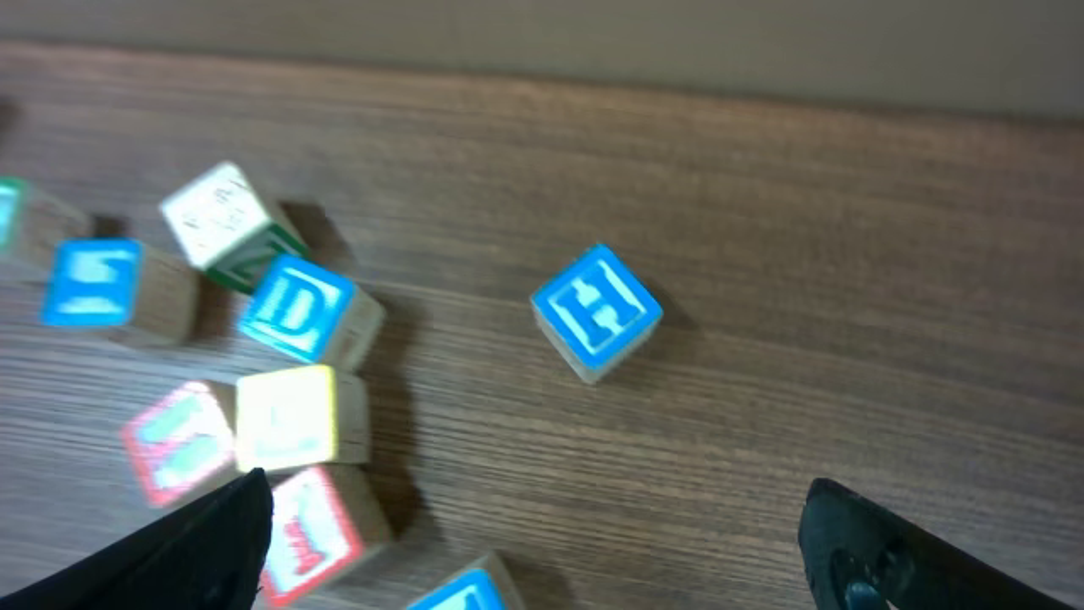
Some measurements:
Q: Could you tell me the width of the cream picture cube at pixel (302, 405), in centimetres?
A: 4.0 cm
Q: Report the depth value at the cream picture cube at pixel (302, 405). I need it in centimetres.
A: 16.7 cm
